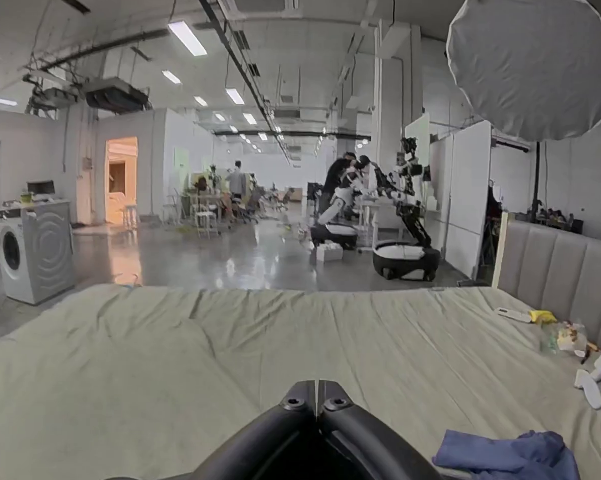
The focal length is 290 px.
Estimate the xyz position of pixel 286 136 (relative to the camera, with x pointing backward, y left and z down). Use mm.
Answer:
(-7646, 393, -2872)

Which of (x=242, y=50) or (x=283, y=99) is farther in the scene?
(x=283, y=99)

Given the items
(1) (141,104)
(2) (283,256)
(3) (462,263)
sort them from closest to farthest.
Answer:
(3) (462,263)
(2) (283,256)
(1) (141,104)

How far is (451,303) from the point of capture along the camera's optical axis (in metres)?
1.039

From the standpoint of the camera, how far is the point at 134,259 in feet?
11.456

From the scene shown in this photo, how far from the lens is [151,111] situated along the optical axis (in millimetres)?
6311

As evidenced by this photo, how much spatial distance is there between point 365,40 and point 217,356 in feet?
25.497

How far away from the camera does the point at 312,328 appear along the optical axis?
0.843 meters

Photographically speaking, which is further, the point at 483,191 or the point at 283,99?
the point at 283,99

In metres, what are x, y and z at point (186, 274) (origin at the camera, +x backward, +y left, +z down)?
(-2.999, 1.265, 0.373)

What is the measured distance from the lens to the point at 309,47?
22.257 feet

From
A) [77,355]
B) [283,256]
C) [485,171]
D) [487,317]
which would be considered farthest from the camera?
[283,256]

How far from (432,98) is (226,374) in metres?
7.686

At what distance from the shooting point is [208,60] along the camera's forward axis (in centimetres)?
644.9

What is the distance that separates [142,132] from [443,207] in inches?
276.35

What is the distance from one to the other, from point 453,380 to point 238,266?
118.97 inches

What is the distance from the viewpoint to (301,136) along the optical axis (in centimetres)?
768.2

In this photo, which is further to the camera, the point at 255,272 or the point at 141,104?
the point at 141,104

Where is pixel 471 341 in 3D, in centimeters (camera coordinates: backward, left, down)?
(-72.9, -51.7, 30.3)

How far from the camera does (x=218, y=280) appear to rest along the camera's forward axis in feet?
9.460

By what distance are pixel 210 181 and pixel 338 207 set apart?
3823mm

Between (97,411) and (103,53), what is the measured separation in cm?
871.7

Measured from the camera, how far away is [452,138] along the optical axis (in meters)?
3.327
